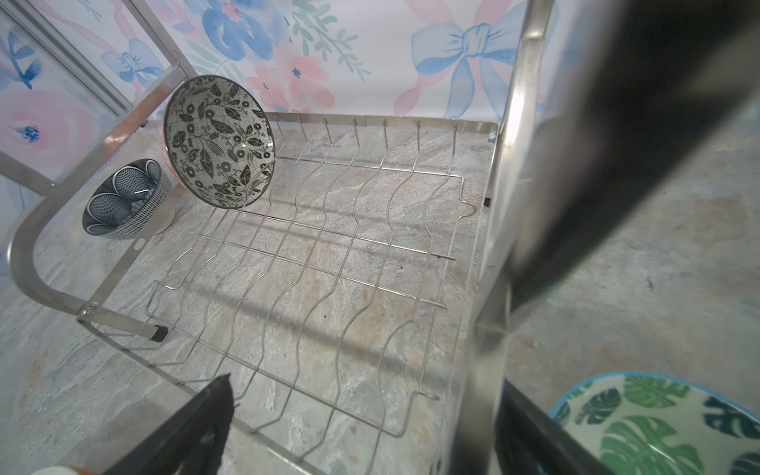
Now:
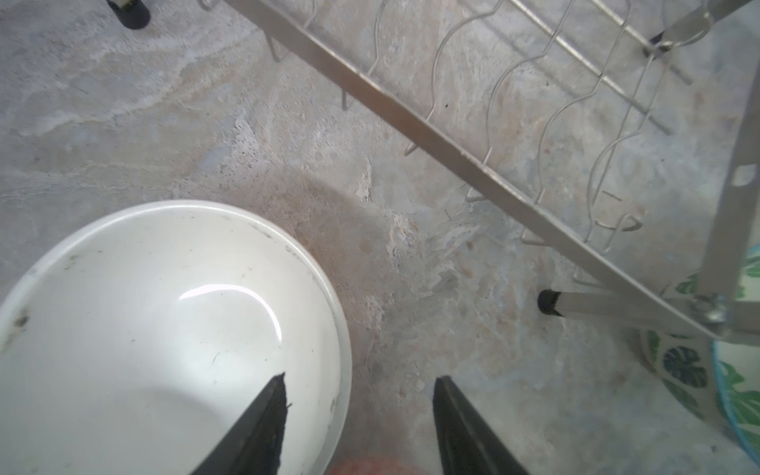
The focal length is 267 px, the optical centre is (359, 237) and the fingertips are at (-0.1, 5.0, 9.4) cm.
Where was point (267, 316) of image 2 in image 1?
out of view
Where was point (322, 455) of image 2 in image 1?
out of view
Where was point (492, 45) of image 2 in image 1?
[353, 260]
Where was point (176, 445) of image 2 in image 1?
out of view
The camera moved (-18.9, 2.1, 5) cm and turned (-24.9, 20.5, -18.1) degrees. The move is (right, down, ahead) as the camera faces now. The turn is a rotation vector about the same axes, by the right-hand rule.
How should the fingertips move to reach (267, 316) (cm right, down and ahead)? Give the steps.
Match in image 1: out of view, so can't triangulate
Estimated depth: about 14.4 cm
Right of the camera: about -4.9 cm
Down from the camera: about 4.0 cm
From the fingertips = (right, down, depth) - fingertips = (-4.9, 4.0, 14.4) - (-0.1, 5.0, 9.4) = (-4.8, -1.0, 5.0) cm
Between the fingers? no
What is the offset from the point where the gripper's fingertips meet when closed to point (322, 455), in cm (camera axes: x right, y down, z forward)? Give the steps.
Match in image 1: out of view, so can't triangulate
Estimated depth: about 10.1 cm
Right of the camera: about -1.4 cm
Down from the camera: about 7.8 cm
From the fingertips = (right, down, depth) - fingertips = (-1.4, 7.8, 10.1) - (-0.1, 5.0, 9.4) = (-1.3, 2.8, 0.7) cm
Between the fingers? no
